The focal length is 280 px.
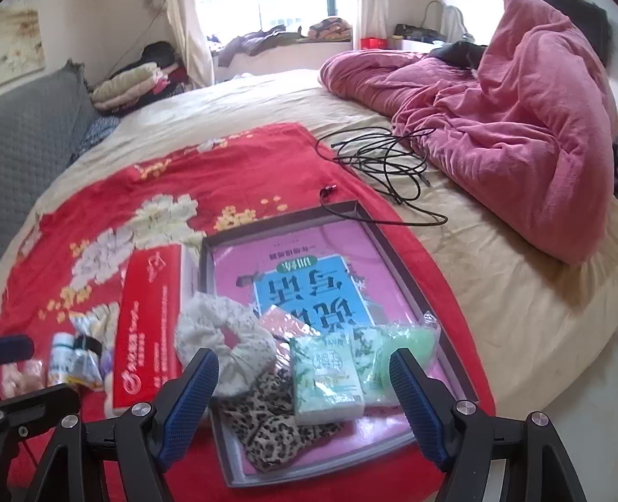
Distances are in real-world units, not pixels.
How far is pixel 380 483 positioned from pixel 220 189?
51.5 centimetres

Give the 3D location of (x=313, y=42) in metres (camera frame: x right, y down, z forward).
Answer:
(0.052, -2.214, 2.301)

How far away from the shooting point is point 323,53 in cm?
240.6

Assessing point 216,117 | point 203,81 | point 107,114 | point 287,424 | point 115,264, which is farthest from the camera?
point 203,81

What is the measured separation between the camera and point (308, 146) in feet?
1.997

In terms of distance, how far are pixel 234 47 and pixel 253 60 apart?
0.816 ft

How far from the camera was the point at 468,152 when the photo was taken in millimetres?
415

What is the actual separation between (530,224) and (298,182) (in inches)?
15.79

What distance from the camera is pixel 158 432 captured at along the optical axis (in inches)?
2.34

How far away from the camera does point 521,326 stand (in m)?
0.260

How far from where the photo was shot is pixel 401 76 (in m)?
0.709

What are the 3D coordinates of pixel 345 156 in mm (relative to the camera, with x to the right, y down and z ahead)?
(78, -206, 568)

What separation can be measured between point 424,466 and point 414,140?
601mm

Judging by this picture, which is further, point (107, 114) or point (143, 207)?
point (107, 114)

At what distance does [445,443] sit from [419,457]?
186 millimetres

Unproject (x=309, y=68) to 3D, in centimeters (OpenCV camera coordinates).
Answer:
(1.4, -197.1, 248.8)

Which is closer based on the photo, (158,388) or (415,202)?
(158,388)

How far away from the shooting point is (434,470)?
0.172m

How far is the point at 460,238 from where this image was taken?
1.213 ft

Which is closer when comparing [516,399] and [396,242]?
[516,399]

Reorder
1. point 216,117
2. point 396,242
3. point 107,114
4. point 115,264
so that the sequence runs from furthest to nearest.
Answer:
point 107,114, point 216,117, point 115,264, point 396,242

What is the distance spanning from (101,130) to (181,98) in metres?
0.507

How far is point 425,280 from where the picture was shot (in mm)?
302
